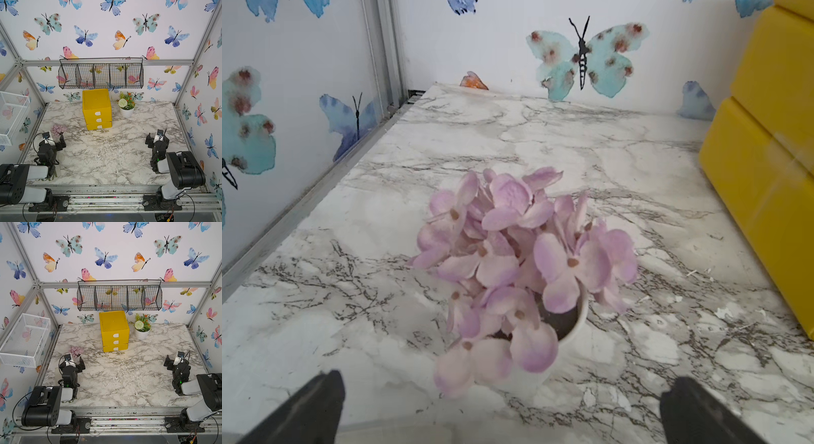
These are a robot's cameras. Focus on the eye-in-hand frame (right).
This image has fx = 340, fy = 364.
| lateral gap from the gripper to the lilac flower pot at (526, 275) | Right: 0.01 metres |
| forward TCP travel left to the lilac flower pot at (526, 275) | 0.04 metres |
